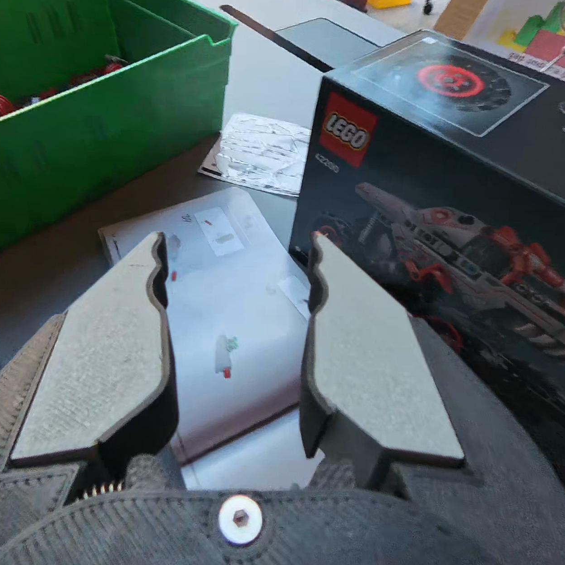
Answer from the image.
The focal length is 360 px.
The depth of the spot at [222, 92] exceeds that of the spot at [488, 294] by 15.0 centimetres.
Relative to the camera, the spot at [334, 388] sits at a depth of 7.6 centimetres.
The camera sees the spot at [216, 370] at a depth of 21.2 centimetres.
